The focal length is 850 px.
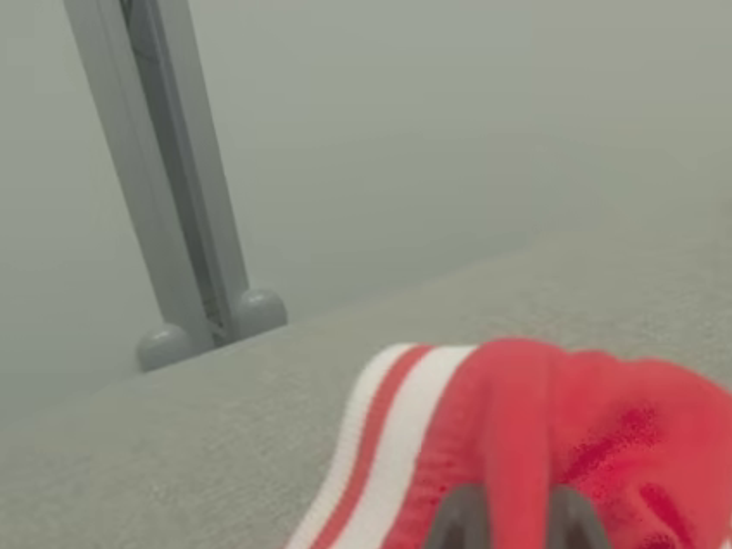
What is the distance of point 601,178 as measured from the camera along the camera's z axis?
2.597 ft

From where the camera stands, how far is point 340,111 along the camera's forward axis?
65.3 centimetres

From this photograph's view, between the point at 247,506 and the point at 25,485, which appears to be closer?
the point at 247,506

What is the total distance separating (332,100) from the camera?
648mm

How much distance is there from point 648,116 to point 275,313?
39.0 centimetres

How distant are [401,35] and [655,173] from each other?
0.31 meters

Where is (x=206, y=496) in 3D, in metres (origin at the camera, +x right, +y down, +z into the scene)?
(-0.047, 0.066, 0.258)

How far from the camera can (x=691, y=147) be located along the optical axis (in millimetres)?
832

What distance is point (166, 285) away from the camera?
63.6 centimetres

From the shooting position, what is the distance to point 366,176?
26.88 inches

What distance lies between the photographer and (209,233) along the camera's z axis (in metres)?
0.65

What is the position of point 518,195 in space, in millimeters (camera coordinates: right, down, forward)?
(134, -68, 755)

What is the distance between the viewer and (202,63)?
598 mm

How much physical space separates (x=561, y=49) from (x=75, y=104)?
374 millimetres

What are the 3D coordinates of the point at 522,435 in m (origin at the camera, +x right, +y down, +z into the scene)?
(0.018, 0.019, 0.098)

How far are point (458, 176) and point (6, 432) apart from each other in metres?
0.47

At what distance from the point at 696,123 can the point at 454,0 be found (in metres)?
0.31

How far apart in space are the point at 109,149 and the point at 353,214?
0.604ft

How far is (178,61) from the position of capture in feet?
1.94
